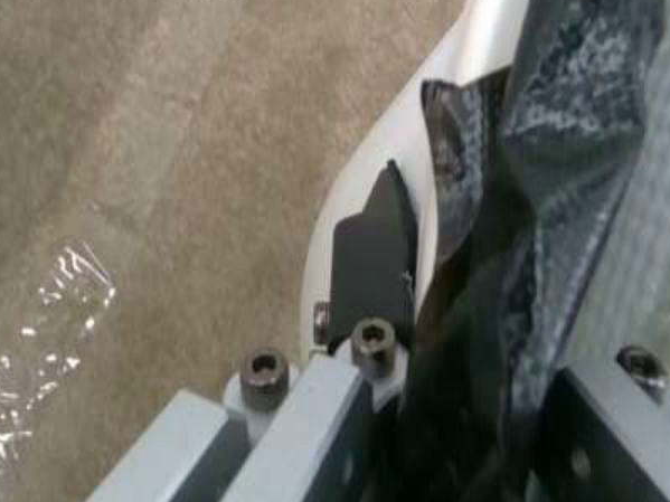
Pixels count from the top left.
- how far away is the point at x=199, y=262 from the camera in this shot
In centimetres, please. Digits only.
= 48.4
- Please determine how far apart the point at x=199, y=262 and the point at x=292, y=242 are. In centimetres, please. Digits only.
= 8.7
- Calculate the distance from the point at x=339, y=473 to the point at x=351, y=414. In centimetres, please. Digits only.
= 0.7
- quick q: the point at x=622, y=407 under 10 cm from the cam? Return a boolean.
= true
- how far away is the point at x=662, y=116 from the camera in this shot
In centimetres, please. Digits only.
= 10.5
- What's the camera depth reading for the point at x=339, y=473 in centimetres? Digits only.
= 8.3
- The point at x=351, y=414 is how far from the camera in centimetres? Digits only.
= 8.5
